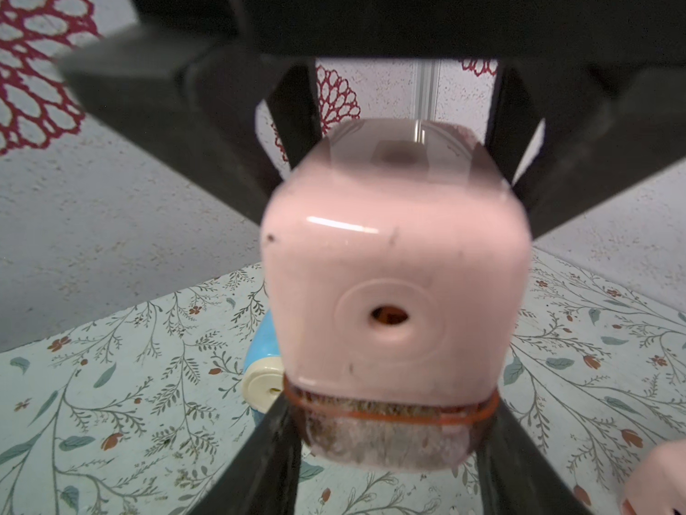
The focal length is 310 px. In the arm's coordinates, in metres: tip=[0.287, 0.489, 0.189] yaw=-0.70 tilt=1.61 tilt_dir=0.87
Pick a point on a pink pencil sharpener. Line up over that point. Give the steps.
Pink pencil sharpener: pixel (397, 239)
Spot straight below the gripper: (390, 410)
Error right in the image ≈ 0.002 m
Error up in the image ≈ -0.018 m, ignoring height (the point only appears above the landing spot because of the viewpoint)
Image right, in the arm's axes = (cos(yaw), sin(yaw)) = (cos(-0.70), sin(-0.70)) = (0.765, -0.644)
Image up, in the arm's axes = (-sin(yaw), cos(yaw)) = (0.644, 0.765)
Move = error right × image right + error up × image up = 0.002 × (0.765, -0.644) + (-0.018) × (0.644, 0.765) = (-0.010, -0.015) m
New position = tip + move = (0.287, 0.489) + (-0.010, -0.015) = (0.277, 0.474) m
Distance to move = √((-0.010)² + (-0.015)²) = 0.018 m
Already lined up (within 0.02 m)? 0.018 < 0.02, so yes
